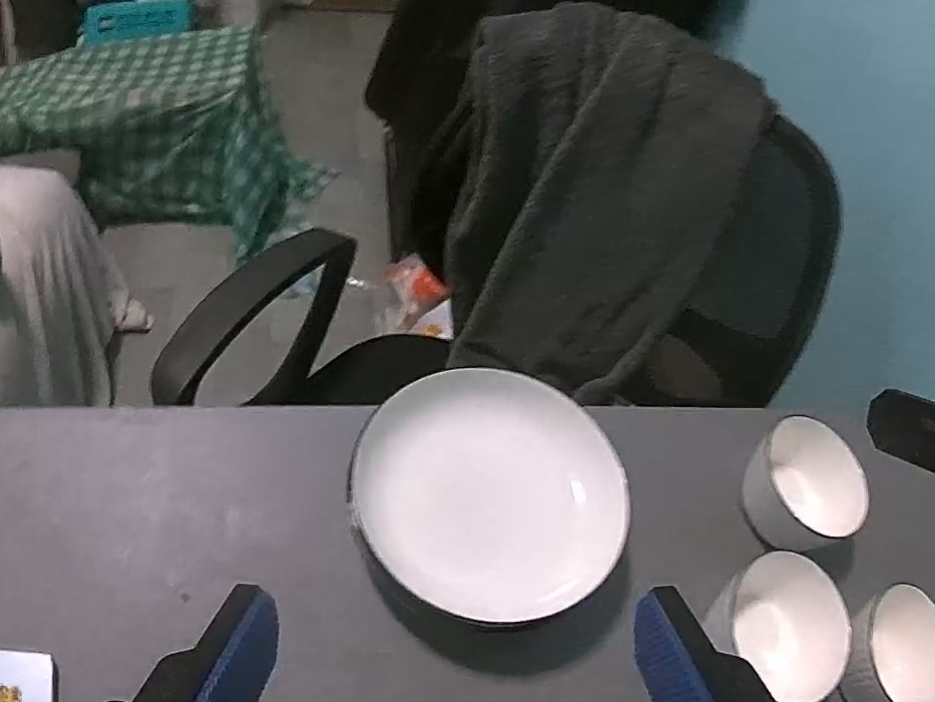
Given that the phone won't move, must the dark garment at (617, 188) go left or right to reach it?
left

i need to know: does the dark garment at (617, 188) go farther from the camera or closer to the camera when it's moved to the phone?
closer

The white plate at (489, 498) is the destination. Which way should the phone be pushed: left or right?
right

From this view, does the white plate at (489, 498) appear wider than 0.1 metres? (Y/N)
Y

